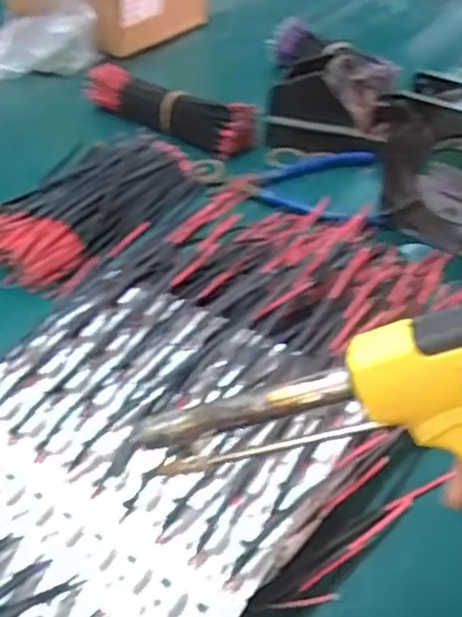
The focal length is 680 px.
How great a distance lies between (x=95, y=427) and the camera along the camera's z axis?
1.182 ft

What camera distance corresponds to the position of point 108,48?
32.28 inches

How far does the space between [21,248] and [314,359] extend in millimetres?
257

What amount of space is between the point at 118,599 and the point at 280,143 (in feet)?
1.54

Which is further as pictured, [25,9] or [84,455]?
[25,9]

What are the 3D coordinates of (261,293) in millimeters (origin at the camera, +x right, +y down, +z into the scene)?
(19, -10, 431)

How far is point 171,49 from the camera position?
0.85m

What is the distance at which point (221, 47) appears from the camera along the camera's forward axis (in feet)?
2.93

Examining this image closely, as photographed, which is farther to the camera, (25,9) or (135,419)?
(25,9)

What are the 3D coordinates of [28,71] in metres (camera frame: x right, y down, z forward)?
(-0.235, -0.275, 0.776)

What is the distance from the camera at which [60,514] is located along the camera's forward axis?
324 mm

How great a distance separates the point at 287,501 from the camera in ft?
1.08

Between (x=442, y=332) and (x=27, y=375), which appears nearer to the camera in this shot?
(x=442, y=332)

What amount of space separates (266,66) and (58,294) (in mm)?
455

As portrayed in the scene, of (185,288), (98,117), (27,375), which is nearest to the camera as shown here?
(27,375)

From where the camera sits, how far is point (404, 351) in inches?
8.44

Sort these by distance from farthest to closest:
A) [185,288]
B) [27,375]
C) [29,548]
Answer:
[185,288] → [27,375] → [29,548]

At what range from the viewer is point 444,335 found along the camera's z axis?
0.21 metres

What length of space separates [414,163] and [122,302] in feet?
0.81

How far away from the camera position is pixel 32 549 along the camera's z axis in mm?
312

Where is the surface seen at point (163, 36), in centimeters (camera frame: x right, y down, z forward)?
(-8.5, -34.1, 84.2)

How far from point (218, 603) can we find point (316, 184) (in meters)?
0.41

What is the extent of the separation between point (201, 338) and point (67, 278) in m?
0.16
